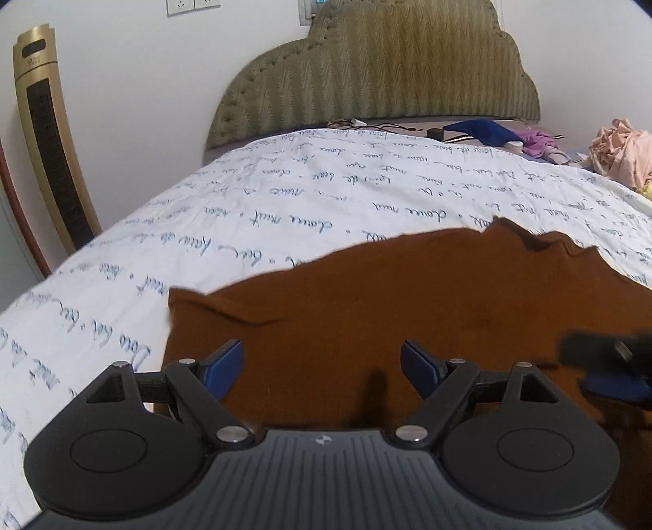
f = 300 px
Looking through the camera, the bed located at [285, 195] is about 39 cm away.
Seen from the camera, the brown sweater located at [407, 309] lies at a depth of 23 cm.
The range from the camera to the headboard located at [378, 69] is 97 cm.
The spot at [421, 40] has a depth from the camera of 95 cm.
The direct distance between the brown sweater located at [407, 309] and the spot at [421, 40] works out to 127 cm.
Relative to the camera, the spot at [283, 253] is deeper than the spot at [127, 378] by 22 cm.
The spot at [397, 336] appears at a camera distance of 21 cm.
